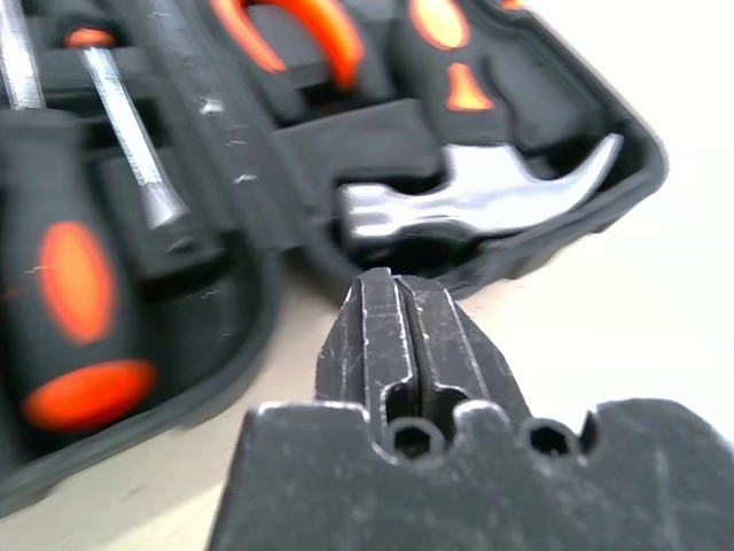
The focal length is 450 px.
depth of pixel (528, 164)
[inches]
Around 6.7 in
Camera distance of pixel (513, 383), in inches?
Around 2.6 in
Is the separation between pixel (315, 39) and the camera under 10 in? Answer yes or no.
Yes
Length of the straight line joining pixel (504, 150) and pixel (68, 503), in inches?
Around 6.7 in
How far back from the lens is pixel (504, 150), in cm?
Around 16.6 cm
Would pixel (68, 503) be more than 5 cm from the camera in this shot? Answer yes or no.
Yes
